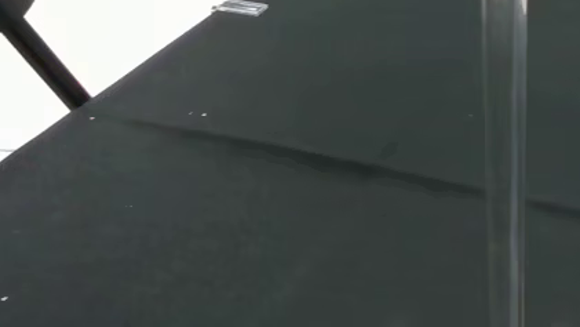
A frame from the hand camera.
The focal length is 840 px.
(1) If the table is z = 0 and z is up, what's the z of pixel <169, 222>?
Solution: Around 0 mm
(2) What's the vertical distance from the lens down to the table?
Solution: Around 288 mm
